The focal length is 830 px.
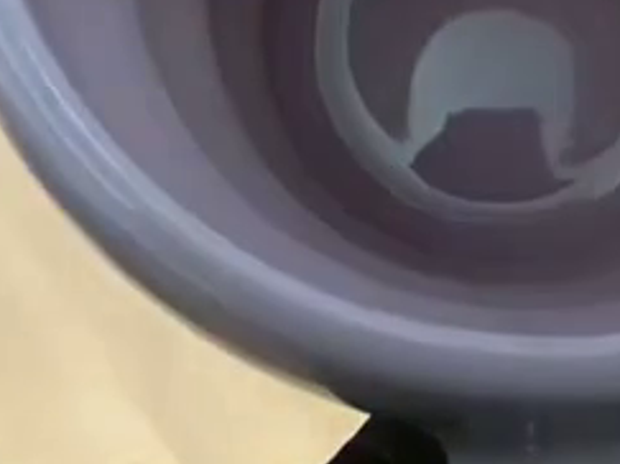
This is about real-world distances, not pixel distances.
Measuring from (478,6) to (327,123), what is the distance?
1.25 inches

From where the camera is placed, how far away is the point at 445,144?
0.137 m

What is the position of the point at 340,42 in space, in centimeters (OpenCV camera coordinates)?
(0.5, -3.2, 13.8)

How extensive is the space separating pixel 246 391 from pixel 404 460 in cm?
18.9

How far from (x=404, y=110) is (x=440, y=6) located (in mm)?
18

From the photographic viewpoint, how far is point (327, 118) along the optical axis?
0.138 meters

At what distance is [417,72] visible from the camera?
137 mm

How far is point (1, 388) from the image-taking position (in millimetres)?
267

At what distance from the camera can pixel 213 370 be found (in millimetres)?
256

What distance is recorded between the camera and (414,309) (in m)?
0.060

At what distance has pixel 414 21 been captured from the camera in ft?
0.448

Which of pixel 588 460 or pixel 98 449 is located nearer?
pixel 588 460

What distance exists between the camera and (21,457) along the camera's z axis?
268mm

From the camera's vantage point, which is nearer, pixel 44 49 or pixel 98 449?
pixel 44 49

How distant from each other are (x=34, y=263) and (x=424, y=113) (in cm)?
16.3

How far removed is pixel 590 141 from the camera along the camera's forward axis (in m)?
0.132

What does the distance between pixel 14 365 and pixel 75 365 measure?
0.019 m

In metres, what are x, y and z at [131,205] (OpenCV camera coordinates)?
(-0.012, -0.002, 0.061)

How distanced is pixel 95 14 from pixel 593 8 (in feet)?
0.281

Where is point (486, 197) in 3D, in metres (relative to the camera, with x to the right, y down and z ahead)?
(0.030, -0.006, 0.136)

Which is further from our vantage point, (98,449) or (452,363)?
(98,449)
